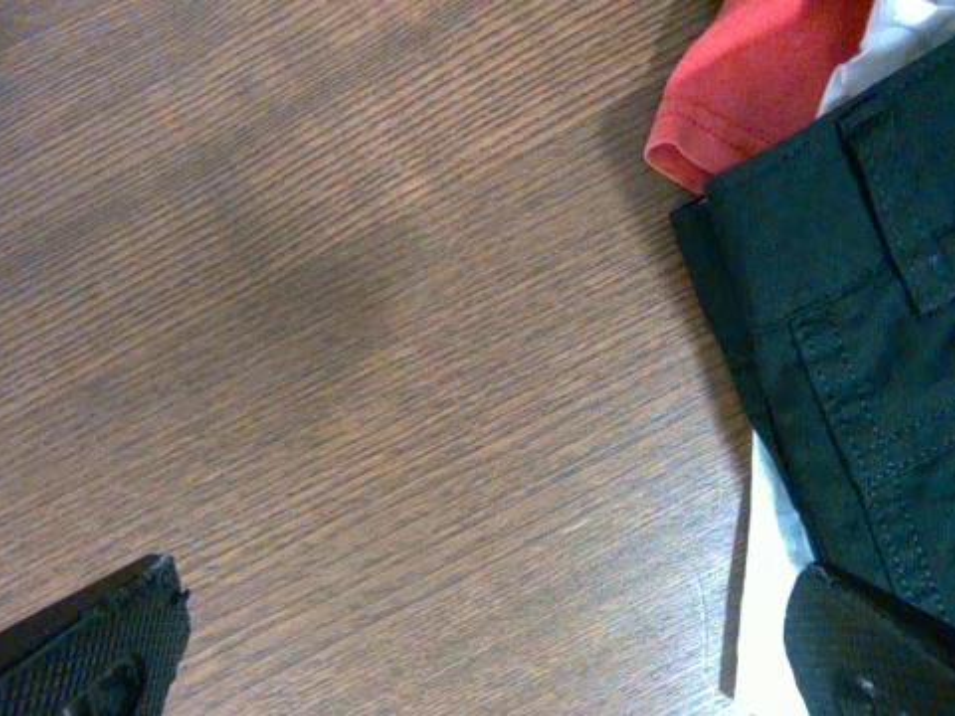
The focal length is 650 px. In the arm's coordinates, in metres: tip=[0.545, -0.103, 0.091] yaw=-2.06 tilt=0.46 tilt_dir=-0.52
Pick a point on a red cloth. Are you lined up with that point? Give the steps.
Red cloth: at (759, 62)
Going straight down, the gripper lands at: (482, 484)
Offset right in the image ≈ 0.077 m
Offset up in the image ≈ 0.119 m
Image right, in the arm's axes = (cos(yaw), sin(yaw)) = (cos(-2.06), sin(-2.06)) = (-0.470, -0.883)
Image up, in the arm's axes = (-sin(yaw), cos(yaw)) = (0.883, -0.470)
Move = offset right × image right + offset up × image up = 0.077 × (-0.470, -0.883) + 0.119 × (0.883, -0.470) = (0.069, -0.124) m
Goal = tip + move = (0.545, -0.103) + (0.069, -0.124) = (0.614, -0.227) m
Length of the move = √(0.069² + (-0.124)²) = 0.142 m
Lined up (within 0.02 m)? 0.142 ≥ 0.02, so no
